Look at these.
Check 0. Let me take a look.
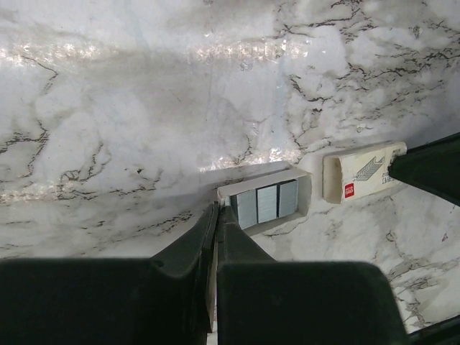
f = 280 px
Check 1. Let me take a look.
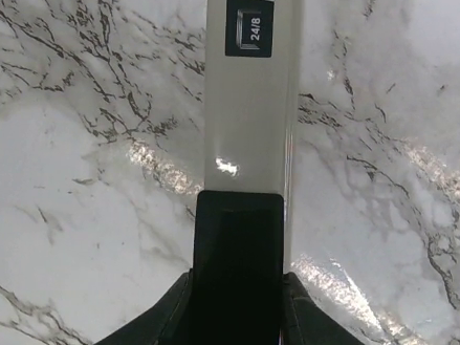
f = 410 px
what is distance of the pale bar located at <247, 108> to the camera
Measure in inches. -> 4.7 in
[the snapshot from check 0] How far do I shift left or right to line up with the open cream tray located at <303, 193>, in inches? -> 2.0 in to the right
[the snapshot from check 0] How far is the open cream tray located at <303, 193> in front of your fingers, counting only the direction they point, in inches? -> 0.8 in
